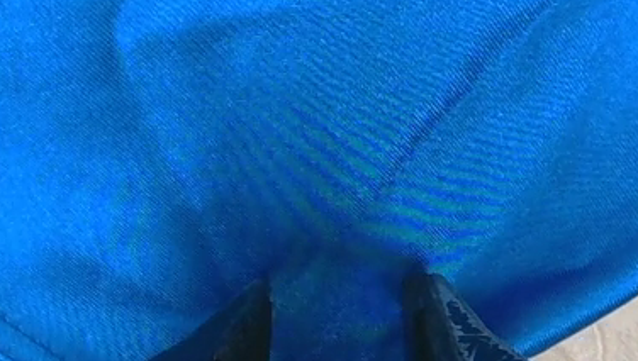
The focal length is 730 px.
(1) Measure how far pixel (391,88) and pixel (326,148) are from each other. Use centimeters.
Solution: approximately 1.6 cm
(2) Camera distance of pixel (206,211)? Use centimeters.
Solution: approximately 14.1 cm
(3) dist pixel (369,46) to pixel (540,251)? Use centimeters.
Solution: approximately 5.3 cm
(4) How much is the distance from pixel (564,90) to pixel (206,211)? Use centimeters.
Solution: approximately 7.0 cm
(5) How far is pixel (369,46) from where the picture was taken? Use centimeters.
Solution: approximately 12.9 cm
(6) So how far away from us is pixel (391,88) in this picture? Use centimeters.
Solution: approximately 13.1 cm
